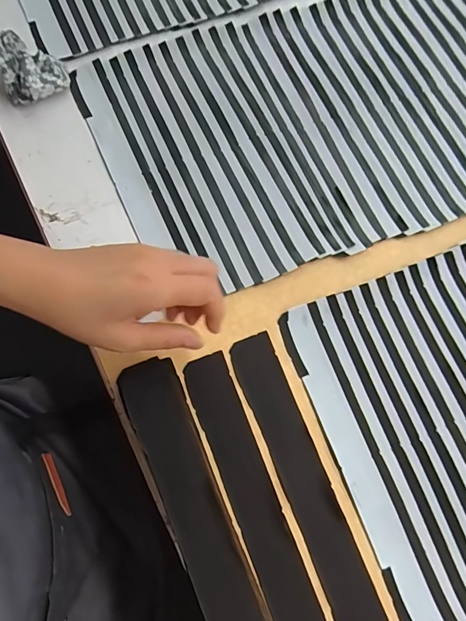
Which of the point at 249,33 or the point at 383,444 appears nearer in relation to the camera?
the point at 383,444

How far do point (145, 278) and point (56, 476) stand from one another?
282 mm

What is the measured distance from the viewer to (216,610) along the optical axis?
245 millimetres

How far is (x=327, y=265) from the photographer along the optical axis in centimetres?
35.4

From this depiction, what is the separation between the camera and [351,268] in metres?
0.36

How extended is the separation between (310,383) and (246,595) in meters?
0.16

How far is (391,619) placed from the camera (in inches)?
11.03

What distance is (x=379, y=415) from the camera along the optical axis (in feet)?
1.06

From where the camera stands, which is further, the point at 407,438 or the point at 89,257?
the point at 407,438

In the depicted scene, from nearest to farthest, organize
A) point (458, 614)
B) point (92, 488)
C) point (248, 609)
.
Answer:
point (248, 609), point (458, 614), point (92, 488)

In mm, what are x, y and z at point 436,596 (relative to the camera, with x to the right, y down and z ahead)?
(146, 210, 286)

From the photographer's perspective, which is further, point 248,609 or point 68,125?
point 68,125

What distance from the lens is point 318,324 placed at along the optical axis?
1.115 ft

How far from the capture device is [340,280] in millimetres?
350

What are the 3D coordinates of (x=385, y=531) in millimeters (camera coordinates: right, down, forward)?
(113, 168, 296)

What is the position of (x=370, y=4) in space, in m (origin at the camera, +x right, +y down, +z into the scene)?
(0.134, -0.303, 0.445)

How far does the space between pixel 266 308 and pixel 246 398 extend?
0.08 meters

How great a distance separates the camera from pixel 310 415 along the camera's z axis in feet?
1.04

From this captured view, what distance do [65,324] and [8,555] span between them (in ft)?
0.54

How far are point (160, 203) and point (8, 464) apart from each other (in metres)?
0.25

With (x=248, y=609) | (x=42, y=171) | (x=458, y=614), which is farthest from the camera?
(x=42, y=171)

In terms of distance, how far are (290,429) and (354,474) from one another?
0.06m

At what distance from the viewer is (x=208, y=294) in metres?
0.25
